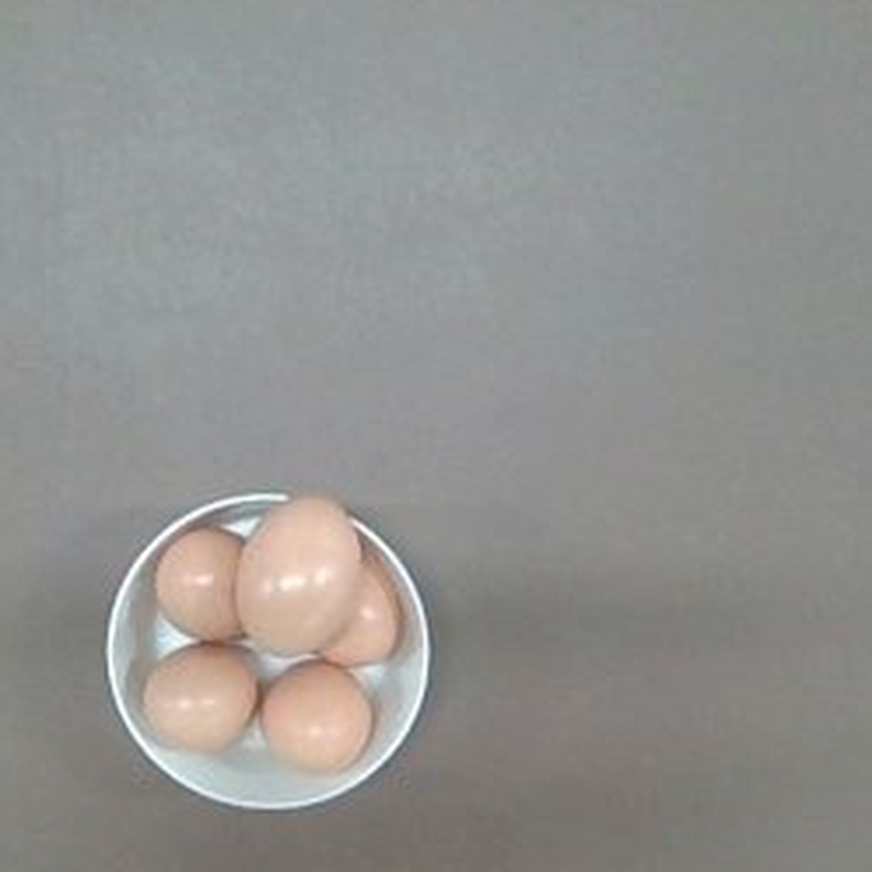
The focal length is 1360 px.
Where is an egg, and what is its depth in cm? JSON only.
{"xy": [299, 565], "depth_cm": 48.4}
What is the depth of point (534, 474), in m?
0.537
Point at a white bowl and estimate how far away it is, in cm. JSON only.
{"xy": [243, 775], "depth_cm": 51.9}
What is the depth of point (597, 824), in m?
0.563
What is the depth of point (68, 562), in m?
0.543
